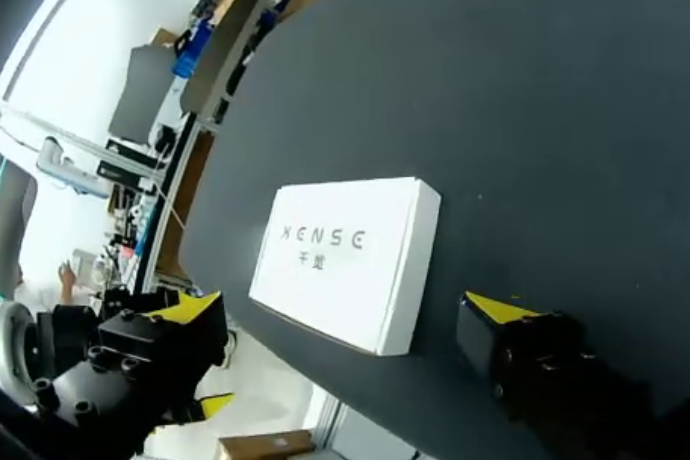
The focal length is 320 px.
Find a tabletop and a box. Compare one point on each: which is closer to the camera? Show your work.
Tabletop: pixel (584, 53), depth ≈ 20.4 cm
Box: pixel (350, 259), depth ≈ 25.6 cm
Comparison: 20.4 < 25.6
Answer: tabletop
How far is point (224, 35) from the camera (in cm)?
179.2
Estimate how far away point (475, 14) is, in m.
0.309
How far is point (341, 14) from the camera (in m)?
0.546
